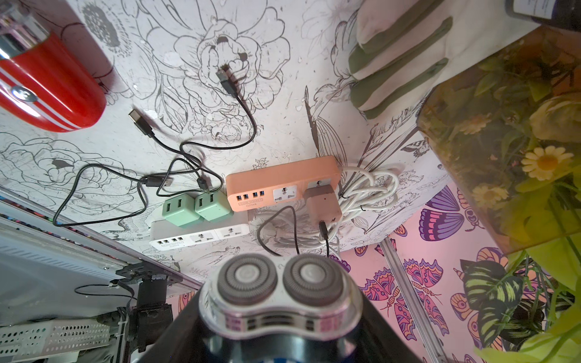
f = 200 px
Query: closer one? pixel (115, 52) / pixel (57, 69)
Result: pixel (57, 69)
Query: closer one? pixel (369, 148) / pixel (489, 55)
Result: pixel (489, 55)
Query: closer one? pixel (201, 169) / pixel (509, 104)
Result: pixel (509, 104)
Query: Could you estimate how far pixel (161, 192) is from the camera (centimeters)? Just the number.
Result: 27.8
